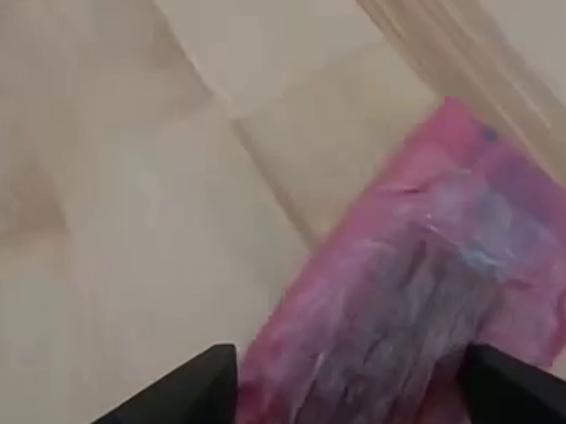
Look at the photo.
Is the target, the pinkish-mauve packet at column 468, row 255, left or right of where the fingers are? right
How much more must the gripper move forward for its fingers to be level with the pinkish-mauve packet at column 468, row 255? 16 mm
